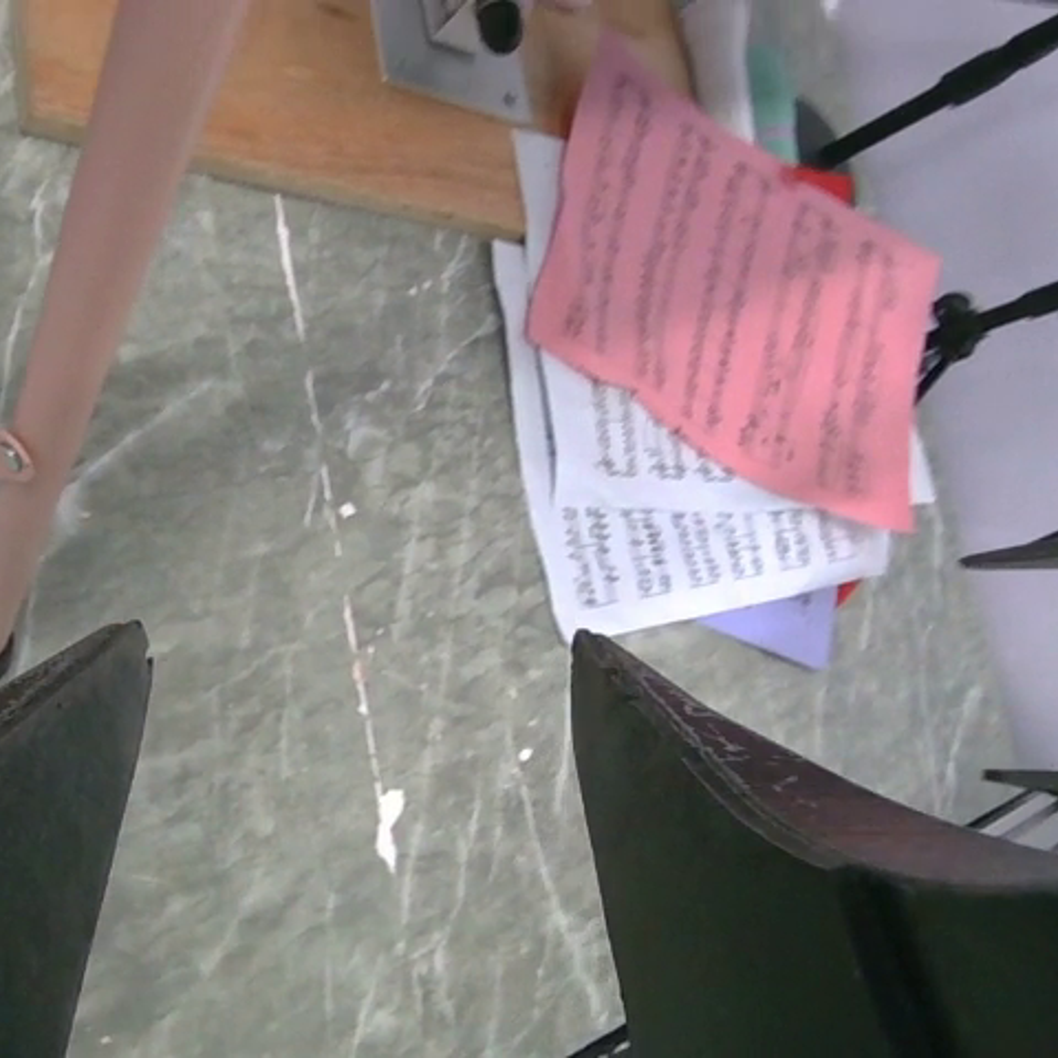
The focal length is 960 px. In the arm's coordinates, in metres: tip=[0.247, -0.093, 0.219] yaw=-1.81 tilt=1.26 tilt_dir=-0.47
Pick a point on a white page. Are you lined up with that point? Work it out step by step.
White page: pixel (653, 567)
Where the gripper would land if lowered vertically: (4, 738)
Error right in the image: about 0.325 m
Error up in the image: about 0.112 m
Image right, in the arm's axes = (cos(yaw), sin(yaw)) = (cos(-1.81), sin(-1.81)) = (-0.237, -0.972)
Image up, in the arm's axes = (-sin(yaw), cos(yaw)) = (0.972, -0.237)
Move = error right * image right + error up * image up = 0.325 * (-0.237, -0.972) + 0.112 * (0.972, -0.237) = (0.032, -0.342) m
Target = tip + move = (0.247, -0.093) + (0.032, -0.342) = (0.279, -0.435) m
Distance to move = sqrt(0.032^2 + (-0.342)^2) = 0.343 m
Lined up (within 0.02 m)? 0.343 >= 0.02, so no
